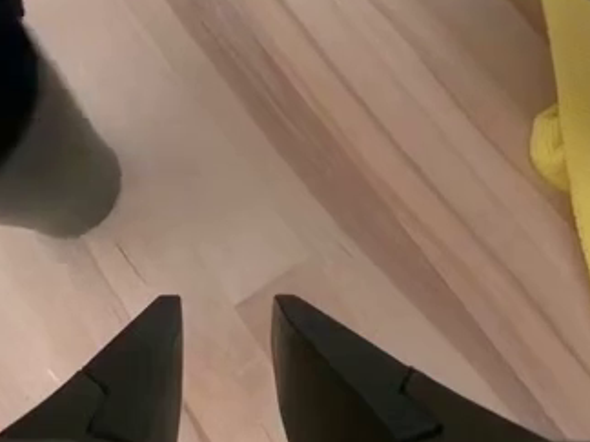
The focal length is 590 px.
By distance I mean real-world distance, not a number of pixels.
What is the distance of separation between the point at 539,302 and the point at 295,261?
0.382 ft

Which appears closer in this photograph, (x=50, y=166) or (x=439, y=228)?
(x=50, y=166)

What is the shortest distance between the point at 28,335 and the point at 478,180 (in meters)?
0.244

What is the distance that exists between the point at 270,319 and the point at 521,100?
0.170 metres

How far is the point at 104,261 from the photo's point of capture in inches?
11.81

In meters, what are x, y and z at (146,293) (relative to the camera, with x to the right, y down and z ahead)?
(-0.077, 0.038, 0.298)

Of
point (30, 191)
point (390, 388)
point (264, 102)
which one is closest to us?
point (390, 388)

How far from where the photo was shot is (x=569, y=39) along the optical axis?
0.301m

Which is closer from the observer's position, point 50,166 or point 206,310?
point 50,166

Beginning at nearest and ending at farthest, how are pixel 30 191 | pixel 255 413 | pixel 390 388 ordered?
pixel 390 388, pixel 30 191, pixel 255 413

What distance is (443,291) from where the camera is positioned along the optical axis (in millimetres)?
307

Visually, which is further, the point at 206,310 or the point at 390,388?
the point at 206,310

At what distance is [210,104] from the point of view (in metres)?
0.318

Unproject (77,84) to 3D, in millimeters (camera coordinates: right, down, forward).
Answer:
(-122, -77, 316)

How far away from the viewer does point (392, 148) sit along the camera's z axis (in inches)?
12.54

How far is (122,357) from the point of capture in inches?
2.97

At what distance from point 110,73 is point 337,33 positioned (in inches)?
5.00

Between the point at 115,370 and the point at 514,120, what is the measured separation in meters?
0.293

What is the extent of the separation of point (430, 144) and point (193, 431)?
7.41 inches

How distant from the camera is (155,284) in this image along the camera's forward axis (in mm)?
299

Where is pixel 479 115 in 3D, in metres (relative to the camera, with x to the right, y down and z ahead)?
(0.092, -0.054, 0.324)

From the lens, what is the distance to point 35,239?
29.9 centimetres

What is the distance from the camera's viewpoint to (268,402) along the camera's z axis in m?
0.293
